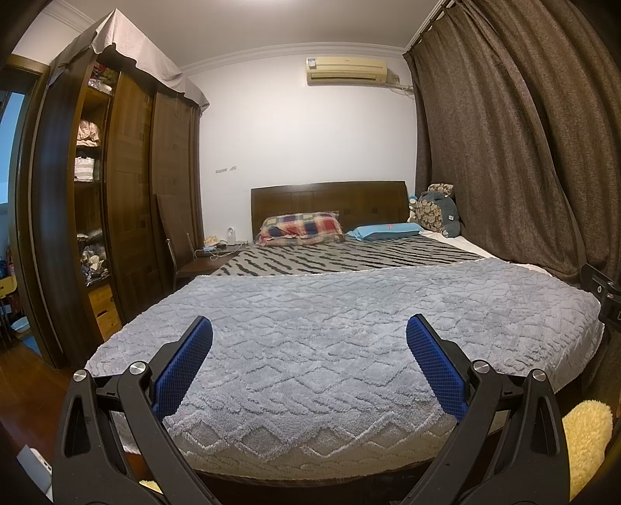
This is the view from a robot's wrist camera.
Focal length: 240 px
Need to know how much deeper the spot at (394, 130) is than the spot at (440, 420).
1.81 m.
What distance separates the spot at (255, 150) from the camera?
2.12 m.
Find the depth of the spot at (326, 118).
2.06 m.
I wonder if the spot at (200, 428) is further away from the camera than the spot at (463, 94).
No.
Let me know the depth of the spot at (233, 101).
2.01 m.
